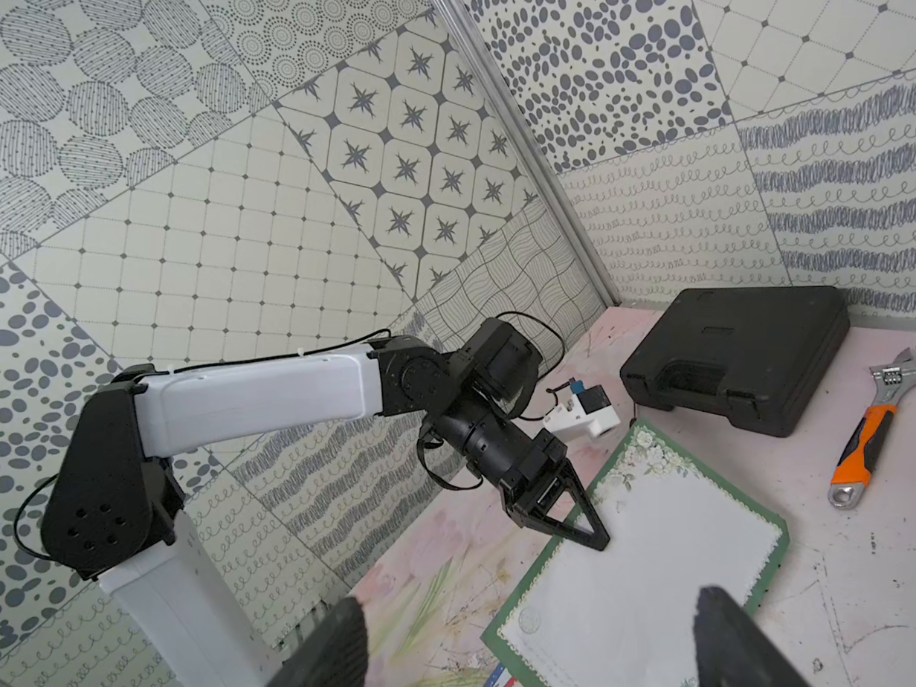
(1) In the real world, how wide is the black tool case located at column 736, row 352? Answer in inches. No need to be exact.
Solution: 9 in
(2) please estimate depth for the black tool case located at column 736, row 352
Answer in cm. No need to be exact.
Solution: 60 cm
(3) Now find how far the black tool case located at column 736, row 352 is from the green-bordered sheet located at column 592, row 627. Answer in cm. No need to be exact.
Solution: 33 cm
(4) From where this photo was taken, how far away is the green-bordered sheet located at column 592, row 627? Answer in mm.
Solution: 458 mm
